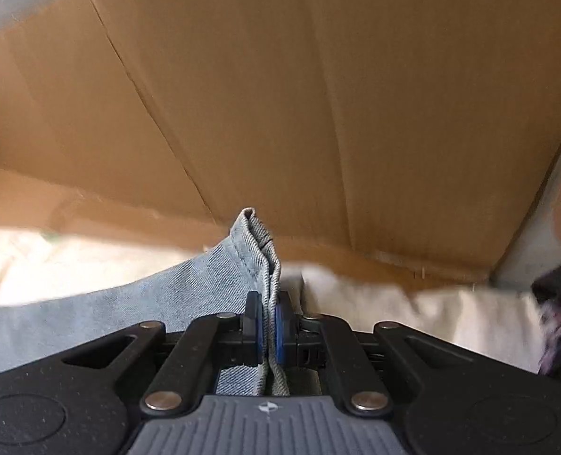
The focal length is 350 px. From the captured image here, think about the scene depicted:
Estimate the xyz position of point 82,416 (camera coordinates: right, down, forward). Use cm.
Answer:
(-3.4, 3.3, 4.7)

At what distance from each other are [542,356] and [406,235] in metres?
0.117

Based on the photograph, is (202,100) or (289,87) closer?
(289,87)

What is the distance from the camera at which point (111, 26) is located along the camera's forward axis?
154 millimetres

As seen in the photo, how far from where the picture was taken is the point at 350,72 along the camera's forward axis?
131 millimetres

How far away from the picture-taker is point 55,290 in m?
0.240

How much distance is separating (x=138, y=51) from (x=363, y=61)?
0.123 m

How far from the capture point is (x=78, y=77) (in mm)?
211

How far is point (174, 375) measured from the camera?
6.3cm

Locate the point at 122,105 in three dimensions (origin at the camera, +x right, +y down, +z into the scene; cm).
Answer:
(-11.0, -8.5, 21.6)

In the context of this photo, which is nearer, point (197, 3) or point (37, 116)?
point (197, 3)

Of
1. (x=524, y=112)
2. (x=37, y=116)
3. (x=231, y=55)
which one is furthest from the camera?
(x=37, y=116)

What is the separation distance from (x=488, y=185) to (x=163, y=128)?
0.198 metres

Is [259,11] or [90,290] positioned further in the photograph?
[90,290]

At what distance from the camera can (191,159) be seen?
0.767 ft

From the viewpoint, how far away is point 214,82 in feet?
0.541

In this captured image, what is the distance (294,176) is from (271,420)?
0.166 meters

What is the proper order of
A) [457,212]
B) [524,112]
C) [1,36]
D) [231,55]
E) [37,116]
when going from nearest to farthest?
[524,112] < [231,55] < [457,212] < [1,36] < [37,116]

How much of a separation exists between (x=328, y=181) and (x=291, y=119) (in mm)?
46

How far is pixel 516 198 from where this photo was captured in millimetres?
148

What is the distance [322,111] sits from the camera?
6.12 inches

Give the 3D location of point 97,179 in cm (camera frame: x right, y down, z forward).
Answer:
(-18.5, -4.8, 31.8)

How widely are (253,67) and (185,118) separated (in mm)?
70
